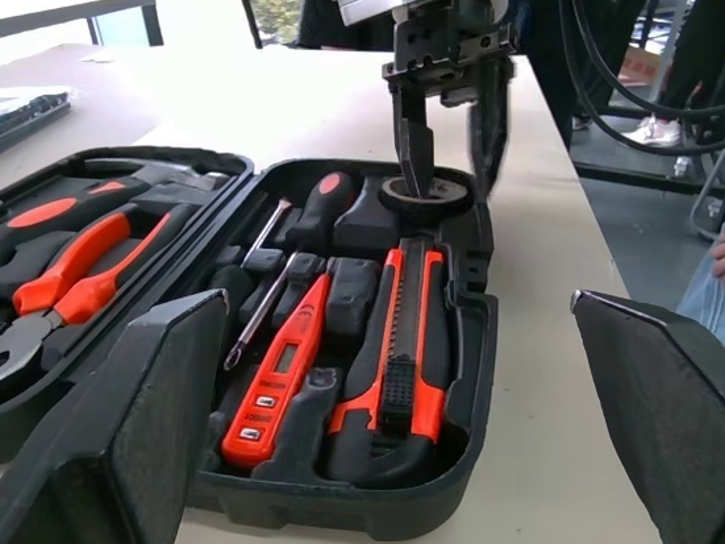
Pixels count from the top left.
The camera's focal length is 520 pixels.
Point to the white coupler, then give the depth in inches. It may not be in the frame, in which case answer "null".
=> null
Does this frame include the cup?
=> no
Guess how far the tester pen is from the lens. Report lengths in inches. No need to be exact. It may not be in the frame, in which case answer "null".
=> ~8 in
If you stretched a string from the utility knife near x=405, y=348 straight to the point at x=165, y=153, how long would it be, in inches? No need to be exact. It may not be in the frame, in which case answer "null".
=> ~10 in
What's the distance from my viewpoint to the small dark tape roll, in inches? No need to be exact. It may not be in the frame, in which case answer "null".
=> ~12 in
